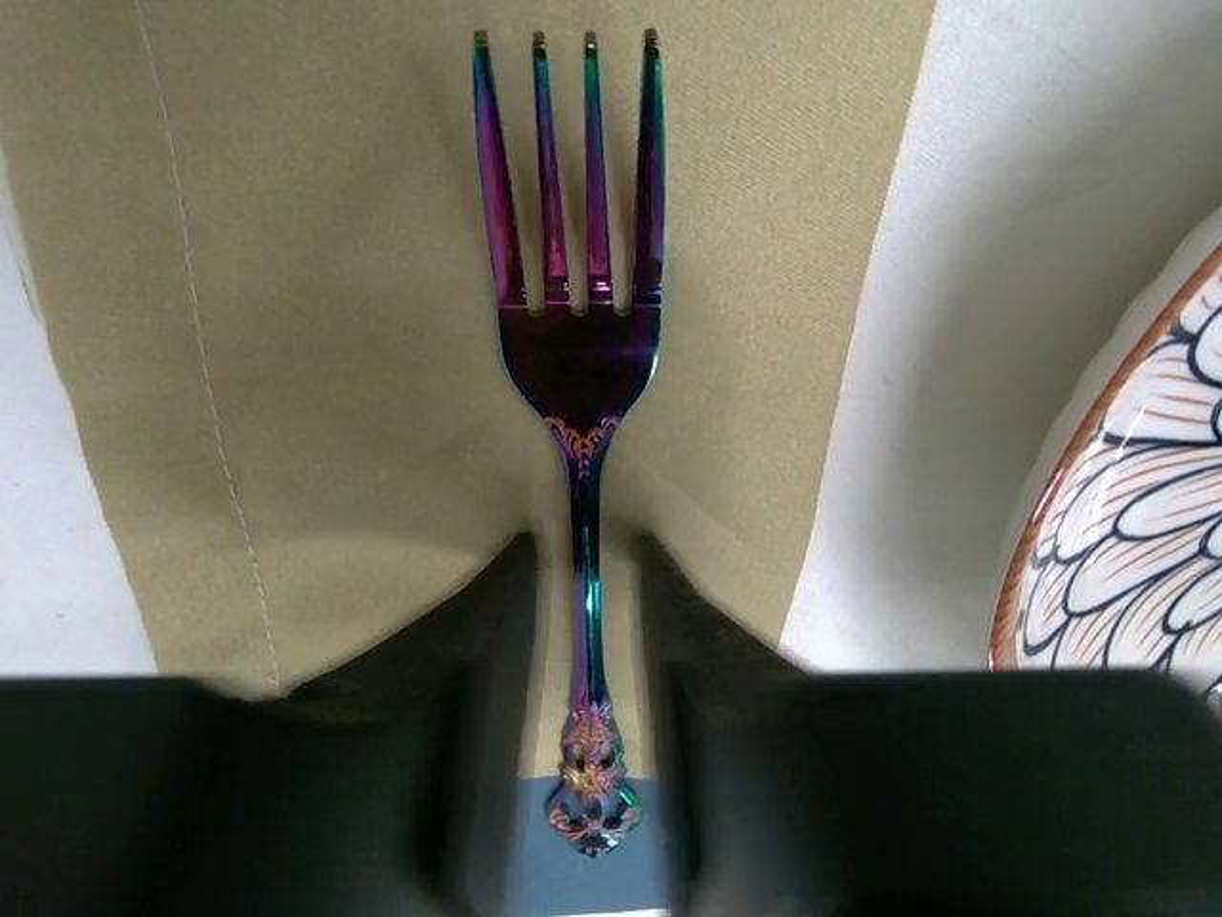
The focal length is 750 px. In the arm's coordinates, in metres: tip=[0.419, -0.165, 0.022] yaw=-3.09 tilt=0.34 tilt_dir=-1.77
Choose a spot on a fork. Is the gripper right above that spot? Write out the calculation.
Fork: pixel (579, 363)
Where the gripper would land: (587, 550)
Error right in the image ≈ 0.000 m
Error up in the image ≈ 0.043 m
Image right, in the arm's axes = (cos(yaw), sin(yaw)) = (cos(-3.09), sin(-3.09)) = (-0.999, -0.052)
Image up, in the arm's axes = (-sin(yaw), cos(yaw)) = (0.052, -0.999)
Move = error right * image right + error up * image up = 0.000 * (-0.999, -0.052) + 0.043 * (0.052, -0.999) = (0.002, -0.043) m
New position = tip + move = (0.419, -0.165) + (0.002, -0.043) = (0.421, -0.208) m
Distance to move = sqrt(0.002^2 + (-0.043)^2) = 0.043 m
Lined up (within 0.02 m)? 0.043 >= 0.02, so no
